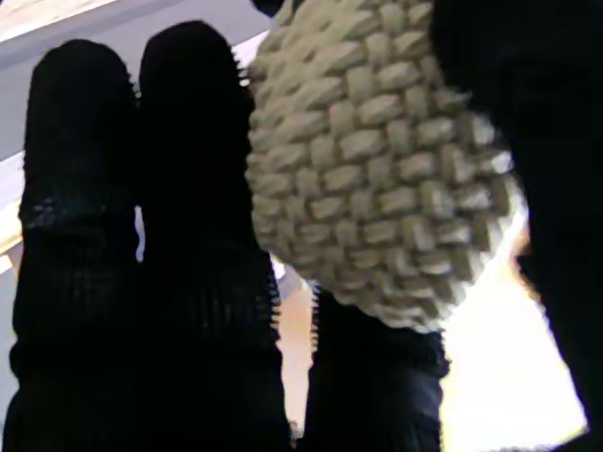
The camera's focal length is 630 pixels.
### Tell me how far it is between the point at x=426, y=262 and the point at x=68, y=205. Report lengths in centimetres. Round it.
The distance from the point at x=426, y=262 to the point at x=68, y=205 is 6 cm.

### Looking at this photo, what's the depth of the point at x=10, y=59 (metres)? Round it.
The distance between the lens and the point at x=10, y=59 is 0.45 m.

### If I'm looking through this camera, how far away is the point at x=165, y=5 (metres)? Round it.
In camera coordinates, the point at x=165, y=5 has a depth of 0.58 m.

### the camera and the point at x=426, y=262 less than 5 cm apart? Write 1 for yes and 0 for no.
0

